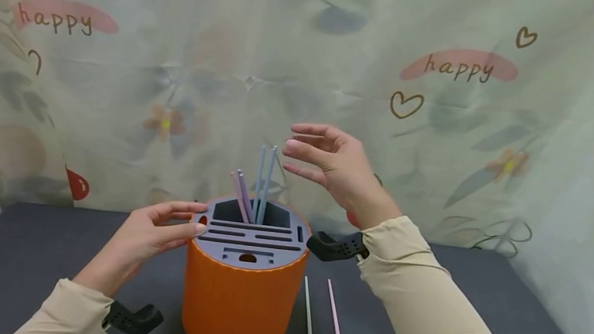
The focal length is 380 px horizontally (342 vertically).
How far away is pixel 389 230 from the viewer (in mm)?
387

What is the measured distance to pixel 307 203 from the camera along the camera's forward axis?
75.4cm

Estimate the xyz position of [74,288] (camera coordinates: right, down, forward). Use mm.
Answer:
(-214, 130, 335)

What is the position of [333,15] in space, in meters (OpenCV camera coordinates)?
(0.049, -0.239, 0.590)

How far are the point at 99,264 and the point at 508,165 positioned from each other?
698 mm

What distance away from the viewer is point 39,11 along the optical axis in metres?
0.52

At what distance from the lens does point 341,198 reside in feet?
1.45

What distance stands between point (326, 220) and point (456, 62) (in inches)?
14.15

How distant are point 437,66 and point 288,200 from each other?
0.35 m

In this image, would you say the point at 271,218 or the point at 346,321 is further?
the point at 346,321

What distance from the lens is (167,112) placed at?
0.65 metres

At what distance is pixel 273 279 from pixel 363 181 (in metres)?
0.15

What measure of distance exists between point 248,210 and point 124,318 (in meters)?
0.19

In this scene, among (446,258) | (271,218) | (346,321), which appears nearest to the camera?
(271,218)

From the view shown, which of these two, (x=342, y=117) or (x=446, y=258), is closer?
(x=342, y=117)

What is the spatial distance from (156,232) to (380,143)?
0.43 m

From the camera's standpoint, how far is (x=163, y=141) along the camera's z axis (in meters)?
0.67

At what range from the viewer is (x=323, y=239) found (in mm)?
424

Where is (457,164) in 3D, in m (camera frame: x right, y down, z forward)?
(0.279, -0.001, 0.731)

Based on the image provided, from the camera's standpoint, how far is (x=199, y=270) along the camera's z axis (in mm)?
412

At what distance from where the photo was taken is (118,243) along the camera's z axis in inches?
15.10

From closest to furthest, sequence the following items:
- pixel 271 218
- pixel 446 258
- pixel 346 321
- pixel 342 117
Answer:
pixel 271 218 < pixel 346 321 < pixel 342 117 < pixel 446 258
